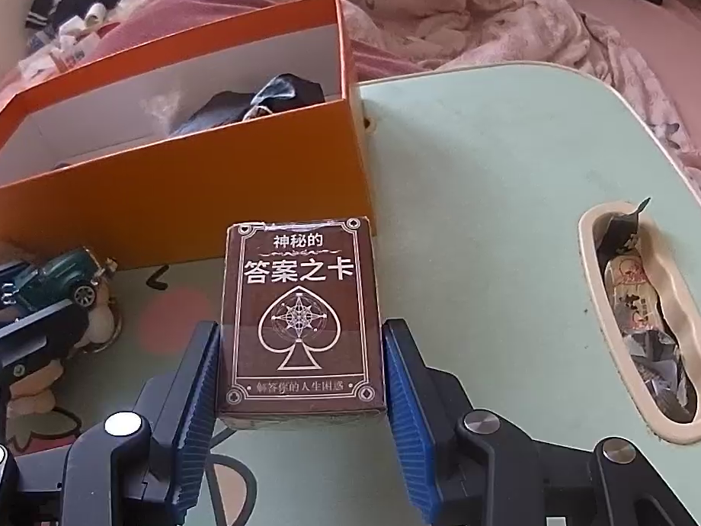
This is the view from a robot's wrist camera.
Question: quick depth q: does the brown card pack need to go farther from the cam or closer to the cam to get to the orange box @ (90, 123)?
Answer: farther

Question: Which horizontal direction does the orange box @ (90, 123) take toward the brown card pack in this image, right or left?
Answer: right

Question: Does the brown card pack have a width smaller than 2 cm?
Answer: no

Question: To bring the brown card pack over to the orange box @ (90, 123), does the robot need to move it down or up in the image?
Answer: up

